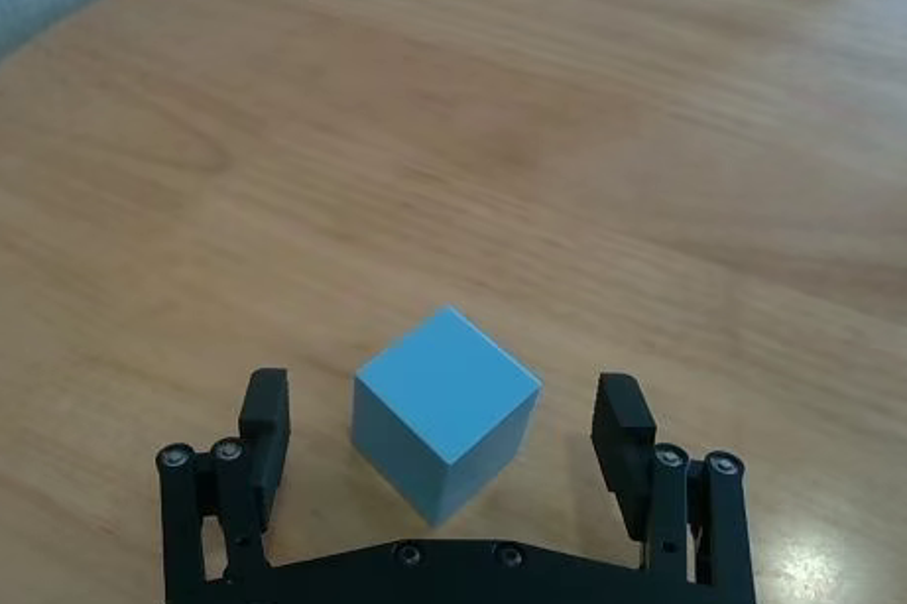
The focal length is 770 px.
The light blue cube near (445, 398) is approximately 40 millimeters in width.
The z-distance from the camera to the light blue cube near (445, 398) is 168 millimeters.
